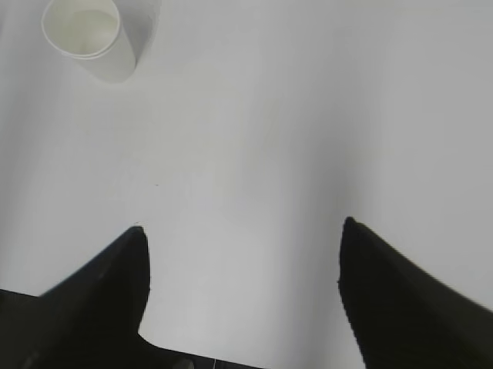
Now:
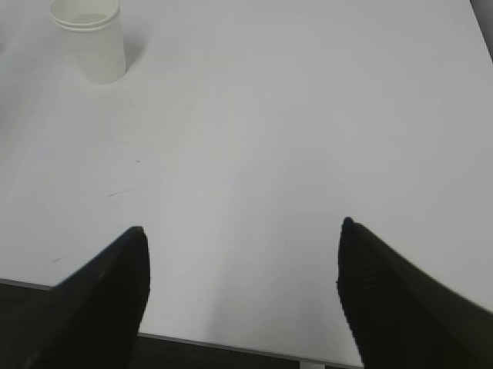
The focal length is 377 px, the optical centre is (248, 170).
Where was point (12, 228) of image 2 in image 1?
[54, 255]
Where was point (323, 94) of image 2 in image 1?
[347, 98]
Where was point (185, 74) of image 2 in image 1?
[198, 70]
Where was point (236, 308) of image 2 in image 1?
[245, 333]
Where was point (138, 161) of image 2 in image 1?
[156, 185]
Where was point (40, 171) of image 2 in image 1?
[68, 196]
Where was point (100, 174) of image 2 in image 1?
[123, 200]
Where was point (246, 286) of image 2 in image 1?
[254, 314]
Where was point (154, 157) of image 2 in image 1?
[171, 180]
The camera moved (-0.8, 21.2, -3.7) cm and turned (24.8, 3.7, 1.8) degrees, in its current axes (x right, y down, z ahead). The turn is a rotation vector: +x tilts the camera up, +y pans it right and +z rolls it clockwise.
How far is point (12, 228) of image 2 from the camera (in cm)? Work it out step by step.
In image 1: (54, 255)
Lens distortion: small
Without the rotation = (54, 255) rotated by (-24.8, -3.7, -1.8) degrees = (-24, 478)
Parallax in y = 478 - 228 = 250 px
Pixels from centre = 478 - 170 = 308 px
Depth = (focal length × move down - pixels from centre × move ahead) / parallax = (377 × 21.2 - 308 × (-3.7)) / 250 = (7992.4 - (-1139.6)) / 250 = 9132 / 250 = 36.5 cm
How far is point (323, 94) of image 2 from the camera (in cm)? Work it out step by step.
In image 1: (347, 98)
Lens distortion: small
Without the rotation = (347, 98) rotated by (-24.8, -3.7, -1.8) degrees = (322, 261)
Parallax in y = 261 - 94 = 167 px
Pixels from centre = 261 - 170 = 91 px
Depth = (focal length × move down - pixels from centre × move ahead) / parallax = (377 × 21.2 - 91 × (-3.7)) / 167 = (7992.4 - (-336.7)) / 167 = 8329.1 / 167 = 49.9 cm
